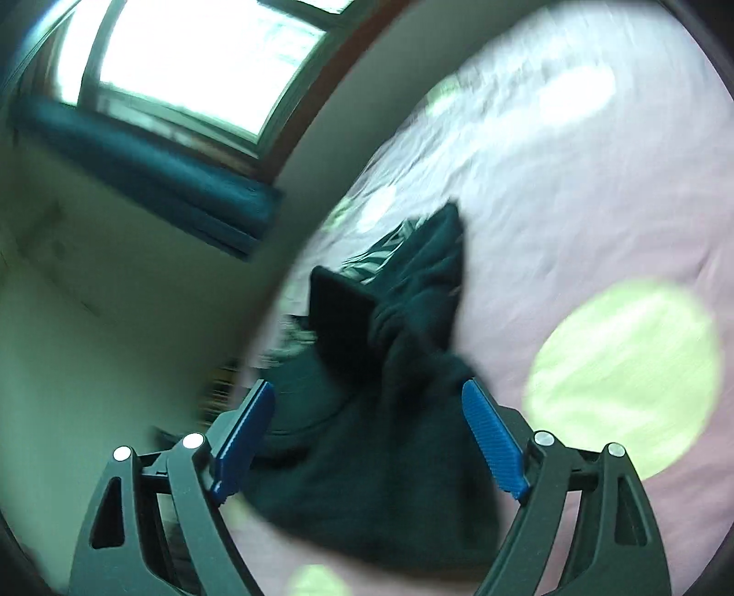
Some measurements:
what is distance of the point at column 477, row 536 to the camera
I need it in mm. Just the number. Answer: 106
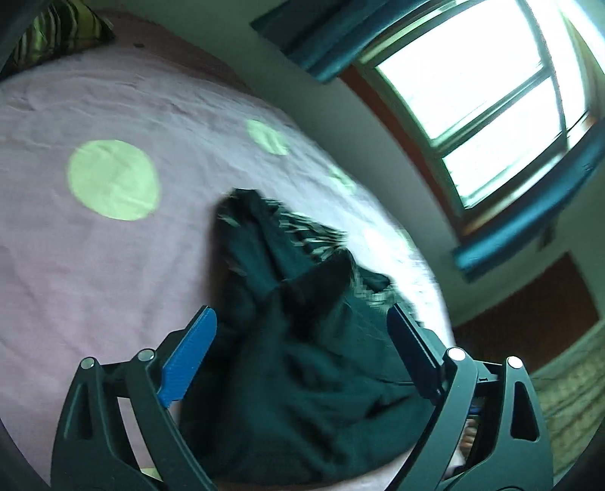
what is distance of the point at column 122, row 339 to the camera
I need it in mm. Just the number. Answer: 108
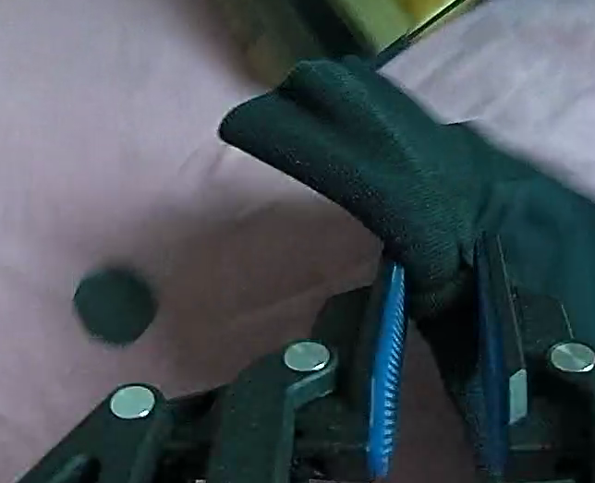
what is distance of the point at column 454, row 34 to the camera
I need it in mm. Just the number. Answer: 266
